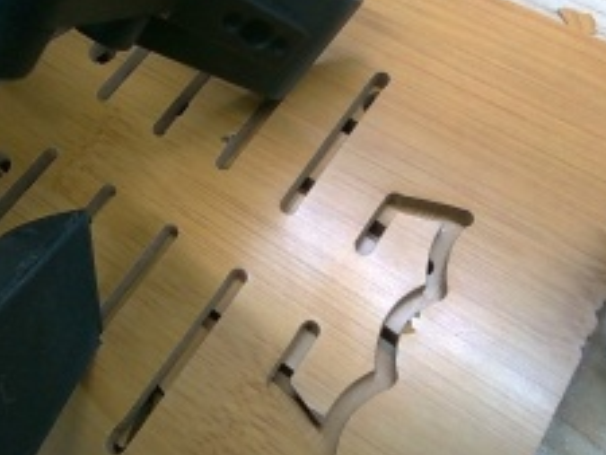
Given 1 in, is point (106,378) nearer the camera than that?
No.
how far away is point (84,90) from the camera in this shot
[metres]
About 0.105 m.
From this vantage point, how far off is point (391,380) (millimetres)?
About 91 mm.
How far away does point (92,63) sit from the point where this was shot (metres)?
About 0.109 m.
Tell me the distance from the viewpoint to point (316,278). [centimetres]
About 9.1 cm.
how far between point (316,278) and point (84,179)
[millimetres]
About 44 mm.
